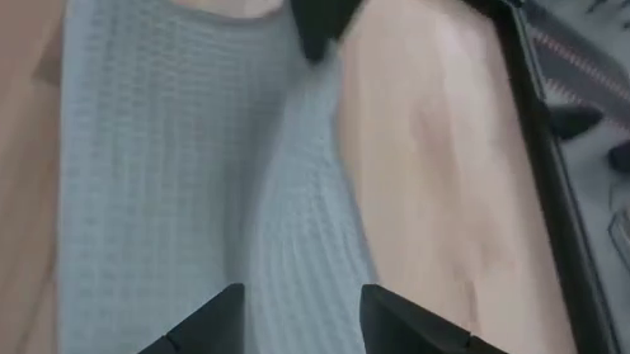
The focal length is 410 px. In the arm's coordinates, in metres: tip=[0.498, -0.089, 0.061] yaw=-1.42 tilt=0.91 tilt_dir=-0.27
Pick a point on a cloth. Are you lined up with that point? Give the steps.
Cloth: at (207, 206)
Where the gripper would land if it went straight down: (207, 340)
Error right in the picture ≈ -0.005 m
Error up in the picture ≈ 0.060 m
Picture right, in the arm's axes = (cos(yaw), sin(yaw)) = (cos(-1.42), sin(-1.42)) = (0.150, -0.989)
Picture up, in the arm's axes = (-sin(yaw), cos(yaw)) = (0.989, 0.150)
Move = error right · picture right + error up · picture up = -0.005 · (0.150, -0.989) + 0.060 · (0.989, 0.150) = (0.059, 0.014) m
Target = tip + move = (0.498, -0.089) + (0.059, 0.014) = (0.557, -0.075) m
Distance to move = √(0.059² + 0.014²) = 0.061 m
Lined up (within 0.02 m)? 0.061 ≥ 0.02, so no
